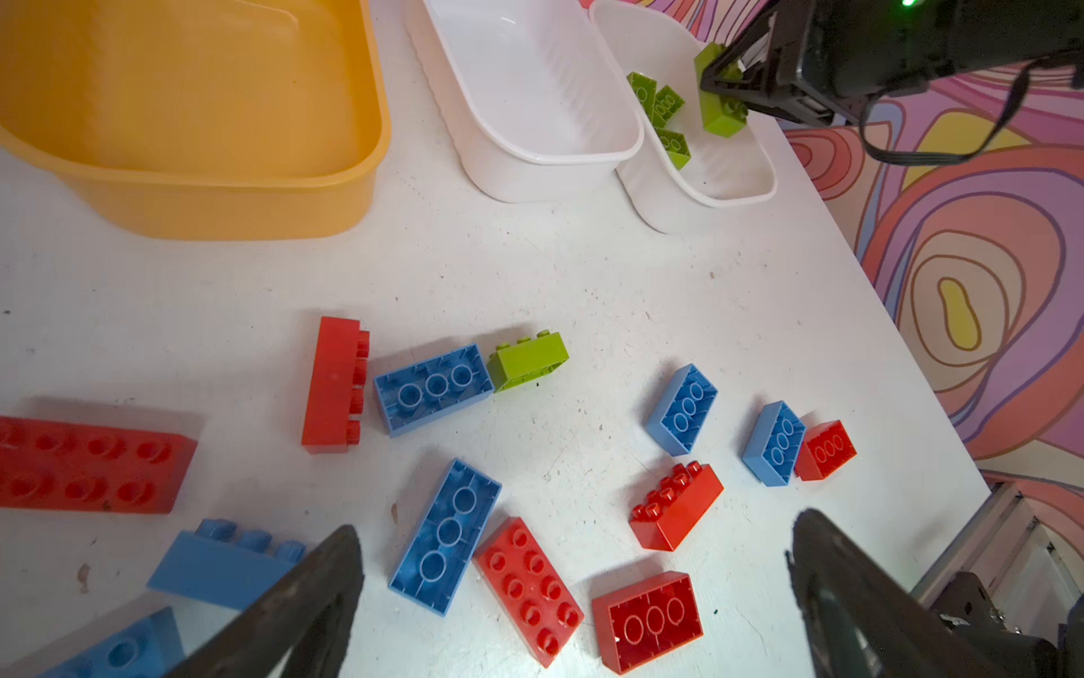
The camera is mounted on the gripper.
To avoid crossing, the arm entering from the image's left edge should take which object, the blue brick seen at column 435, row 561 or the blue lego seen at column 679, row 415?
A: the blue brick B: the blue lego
A

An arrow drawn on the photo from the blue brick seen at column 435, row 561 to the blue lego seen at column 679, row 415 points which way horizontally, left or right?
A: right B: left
A

